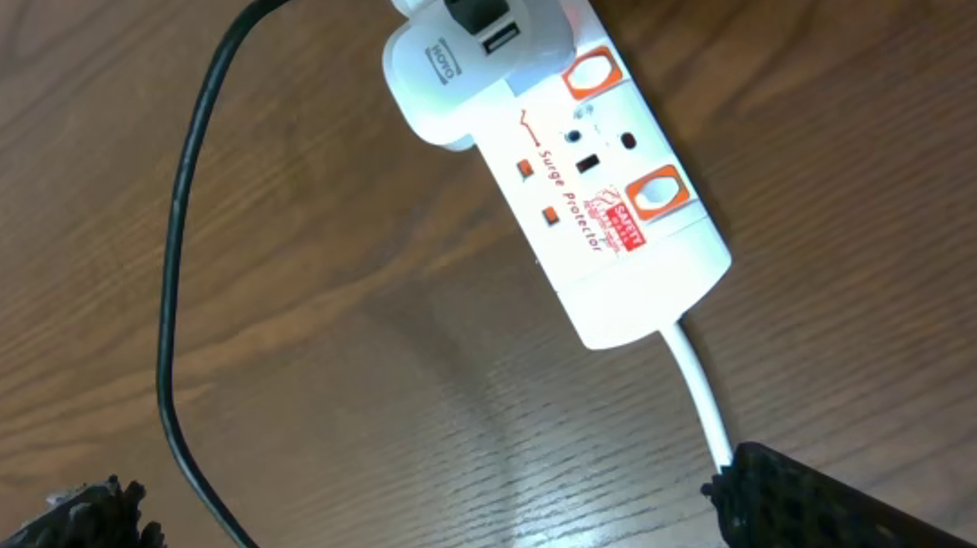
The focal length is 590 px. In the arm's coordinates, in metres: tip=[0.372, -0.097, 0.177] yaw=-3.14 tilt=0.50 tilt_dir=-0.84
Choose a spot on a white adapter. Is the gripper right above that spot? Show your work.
White adapter: pixel (518, 87)
Going straight down, the gripper lands at: (548, 353)
Gap right in the image ~ -0.006 m
Gap up in the image ~ 0.104 m
Image right, in the arm's axes = (cos(yaw), sin(yaw)) = (cos(-3.14), sin(-3.14)) = (-1.000, -0.002)
Image up, in the arm's axes = (-sin(yaw), cos(yaw)) = (0.002, -1.000)
Move = gap right * image right + gap up * image up = -0.006 * (-1.000, -0.002) + 0.104 * (0.002, -1.000) = (0.006, -0.104) m
Target = tip + move = (0.372, -0.097) + (0.006, -0.104) = (0.378, -0.201) m
Length of the move = sqrt(0.006**2 + (-0.104)**2) = 0.104 m
Lined up (within 0.02 m)? 0.104 >= 0.02, so no
